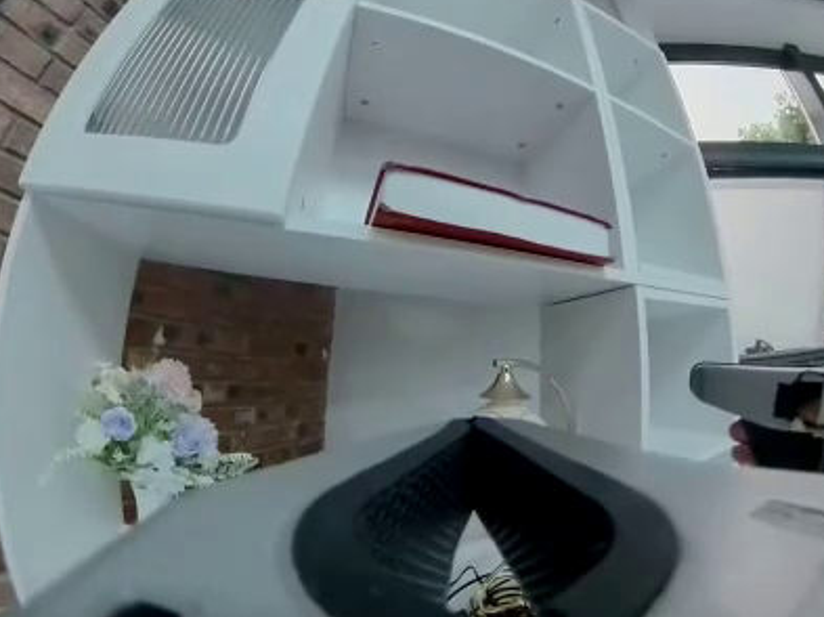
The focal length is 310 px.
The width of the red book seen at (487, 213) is 60 millimeters.
